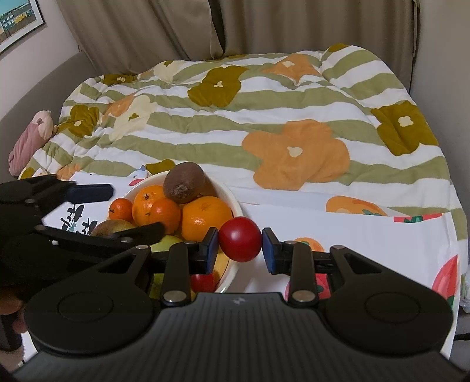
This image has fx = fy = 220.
Any idea how wide the tomato is?

approx. 3 cm

Can you tell how far the tomato is from the camera?

approx. 13 cm

How far is the bowl at pixel column 232, row 203 from the tomato at pixel column 240, row 239?

approx. 10 cm

distance camera the bowl

approx. 23 cm

